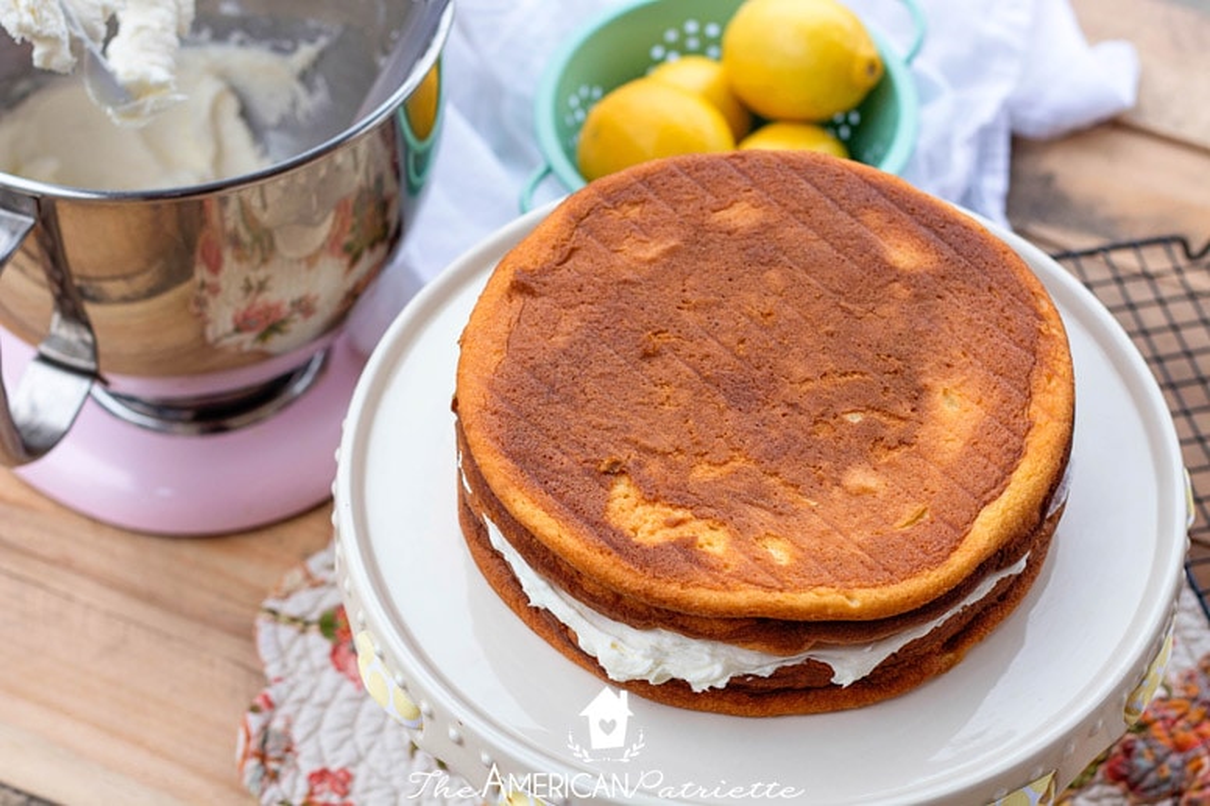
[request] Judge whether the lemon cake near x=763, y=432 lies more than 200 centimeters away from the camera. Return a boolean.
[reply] False
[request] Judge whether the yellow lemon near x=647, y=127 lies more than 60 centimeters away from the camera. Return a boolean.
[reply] True
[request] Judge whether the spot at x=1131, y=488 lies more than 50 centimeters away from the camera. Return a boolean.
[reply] True
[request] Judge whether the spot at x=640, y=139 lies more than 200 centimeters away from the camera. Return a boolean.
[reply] False
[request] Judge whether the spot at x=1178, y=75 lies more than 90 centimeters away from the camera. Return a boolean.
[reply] True
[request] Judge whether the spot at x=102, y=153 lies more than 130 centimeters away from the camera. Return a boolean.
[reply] False
